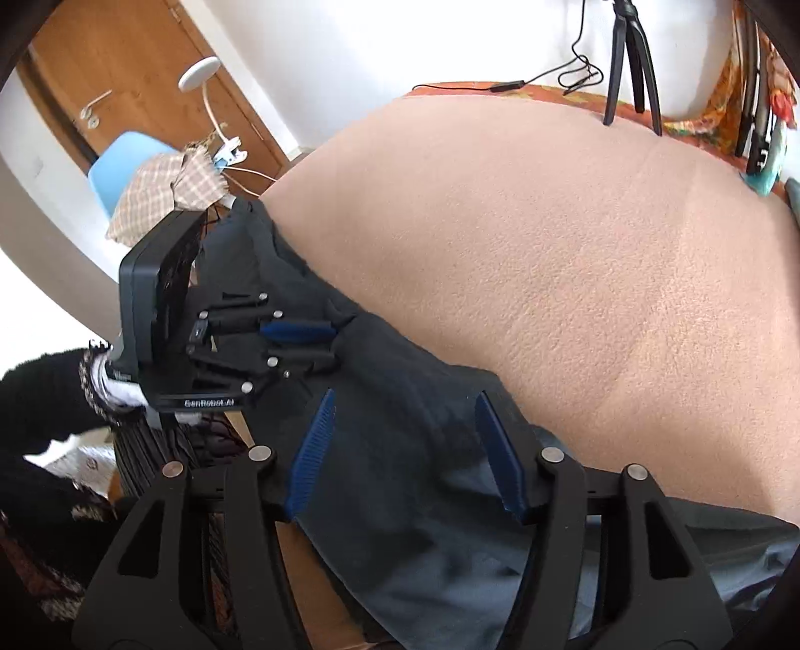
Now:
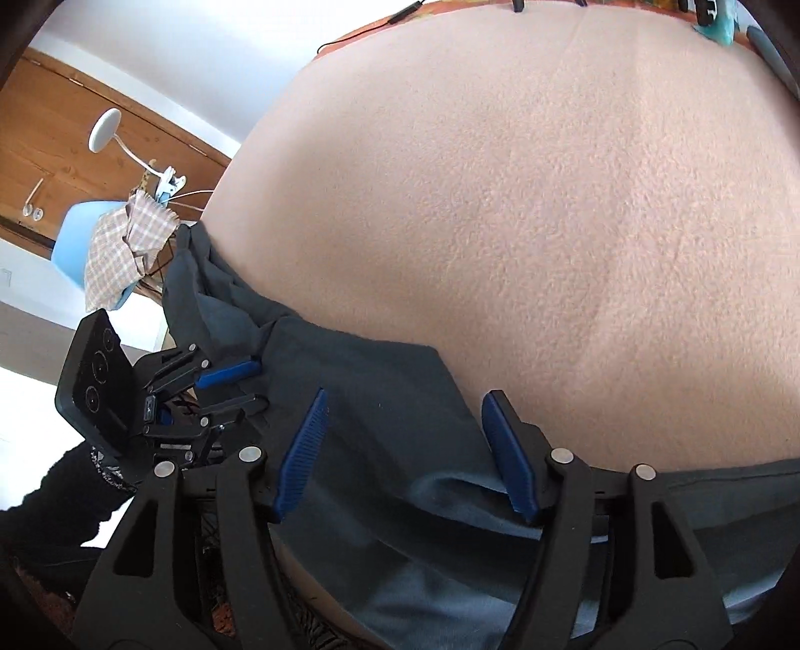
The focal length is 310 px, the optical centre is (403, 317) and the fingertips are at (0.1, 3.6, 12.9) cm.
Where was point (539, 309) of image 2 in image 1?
[580, 366]
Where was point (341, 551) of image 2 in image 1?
[363, 534]
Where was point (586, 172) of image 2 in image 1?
[630, 279]
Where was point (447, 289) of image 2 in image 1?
[515, 335]
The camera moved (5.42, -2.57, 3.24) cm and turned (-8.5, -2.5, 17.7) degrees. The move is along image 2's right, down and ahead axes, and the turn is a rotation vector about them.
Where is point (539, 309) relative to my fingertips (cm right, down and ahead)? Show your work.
Match in image 1: (580, 366)
Lens distortion: too large to triangulate
Depth ≈ 12.6 cm
Right of the camera ≈ 5.9 cm
Down from the camera ≈ -0.3 cm
Offset = (right, down, depth) - fingertips = (5.9, -0.3, 12.6) - (0.1, 3.6, 12.9) = (5.8, -3.9, -0.3) cm
If I closed now, would that point be between the fingertips? no
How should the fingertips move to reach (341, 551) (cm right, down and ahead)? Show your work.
Match in image 1: (363, 534)
Lens distortion: too large to triangulate
Depth ≈ 12.9 cm
Right of the camera ≈ -3.4 cm
Down from the camera ≈ 12.6 cm
Offset = (right, down, depth) - fingertips = (-3.4, 12.6, 12.9) - (0.1, 3.6, 12.9) = (-3.5, 9.0, 0.0) cm
If I closed now, would that point be between the fingertips? no
